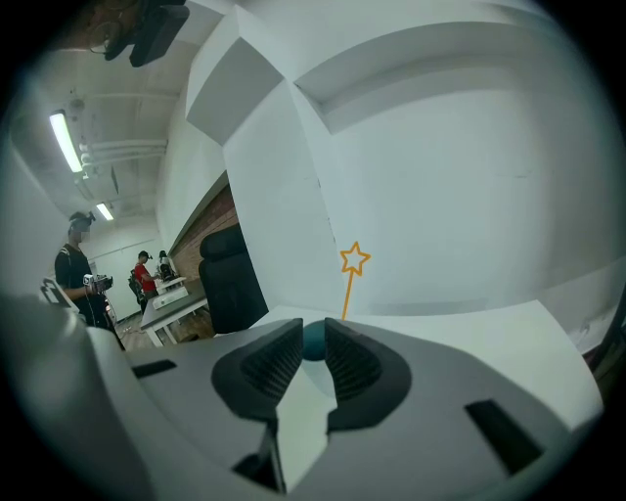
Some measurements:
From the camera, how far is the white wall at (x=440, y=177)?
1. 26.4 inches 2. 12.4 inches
2
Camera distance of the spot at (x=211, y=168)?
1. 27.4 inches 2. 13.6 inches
1
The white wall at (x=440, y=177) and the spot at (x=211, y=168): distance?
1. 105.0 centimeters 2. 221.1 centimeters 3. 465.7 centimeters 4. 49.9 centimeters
1
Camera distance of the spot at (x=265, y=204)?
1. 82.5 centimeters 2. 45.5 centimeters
2
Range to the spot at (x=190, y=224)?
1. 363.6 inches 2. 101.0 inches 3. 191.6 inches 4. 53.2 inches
4
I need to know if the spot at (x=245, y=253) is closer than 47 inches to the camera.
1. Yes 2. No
1
